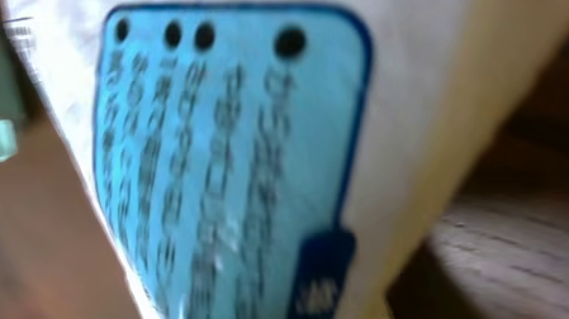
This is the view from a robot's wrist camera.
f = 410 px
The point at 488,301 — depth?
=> 9.6 centimetres
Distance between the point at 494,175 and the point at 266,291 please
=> 5.1 centimetres
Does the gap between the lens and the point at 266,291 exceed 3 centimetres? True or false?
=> True
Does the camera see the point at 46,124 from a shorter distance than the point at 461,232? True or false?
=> False
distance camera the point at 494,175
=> 8.4 centimetres
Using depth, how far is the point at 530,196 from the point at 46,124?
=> 17.7 centimetres
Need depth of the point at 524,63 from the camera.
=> 7.4 centimetres
